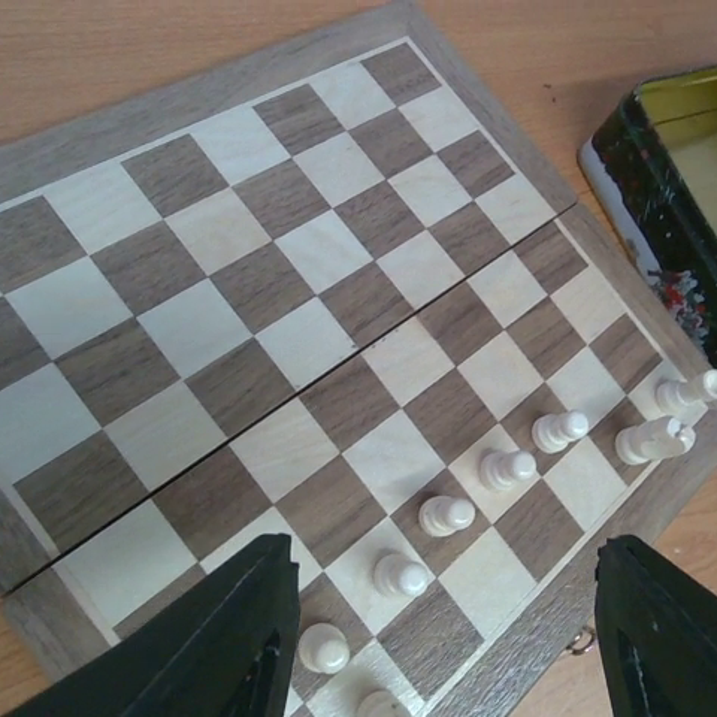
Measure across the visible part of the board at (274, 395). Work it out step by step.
Actual span ≈ 28.3 cm
Edge pixels: (6, 605), (555, 175)
Apparent span = √((555 - 6)² + (605 - 175)²) = 697 px
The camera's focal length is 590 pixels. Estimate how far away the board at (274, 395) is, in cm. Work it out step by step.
Distance from the camera = focal length · actual span / apparent span = 590 · 28.3 / 697 = 24.0 cm
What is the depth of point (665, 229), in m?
0.30
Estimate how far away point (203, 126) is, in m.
0.25
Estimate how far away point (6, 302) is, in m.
0.20
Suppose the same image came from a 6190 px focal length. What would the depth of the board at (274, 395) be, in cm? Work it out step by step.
Distance from the camera = focal length · actual span / apparent span = 6190 · 28.3 / 697 = 251.3 cm
